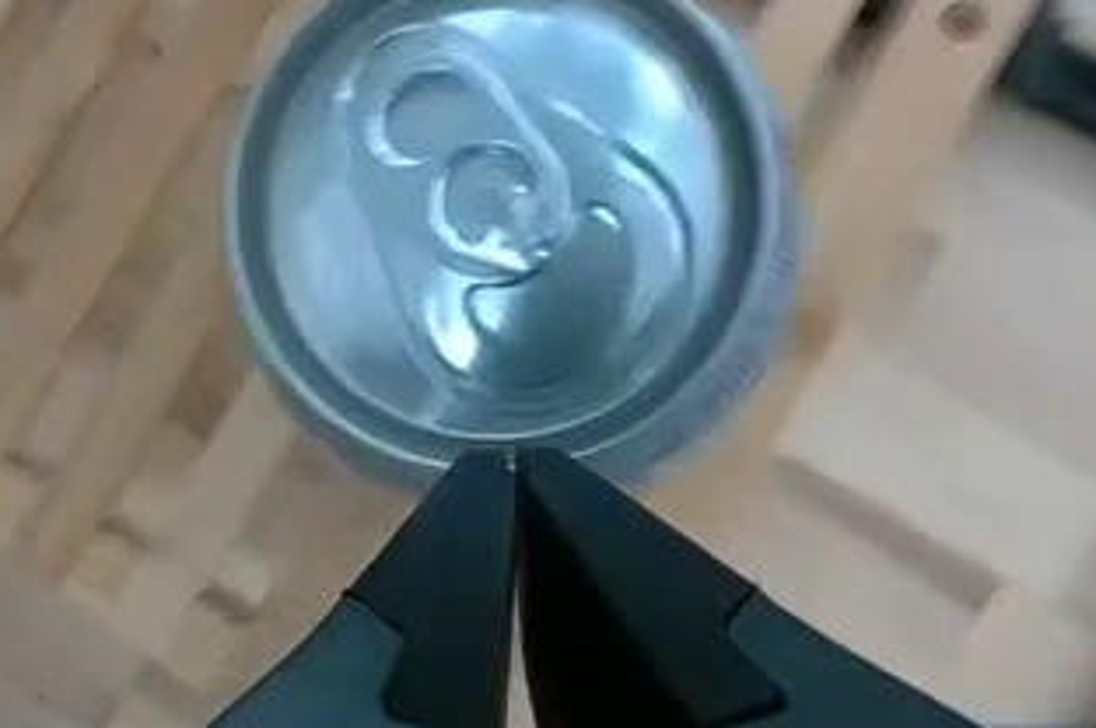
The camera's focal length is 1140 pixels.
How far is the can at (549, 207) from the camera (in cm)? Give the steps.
Real size ≈ 6.1 cm
Endpoints: (228, 213), (795, 203)
Size in the image = √((795 − 228)² + (213 − 203)²) = 567 px
Depth = focal length × real size / size in the image = 1140 × 6.1 / 567 = 12.3 cm
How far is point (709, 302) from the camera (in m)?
0.116
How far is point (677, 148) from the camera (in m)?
0.117
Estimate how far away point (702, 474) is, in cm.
22.7
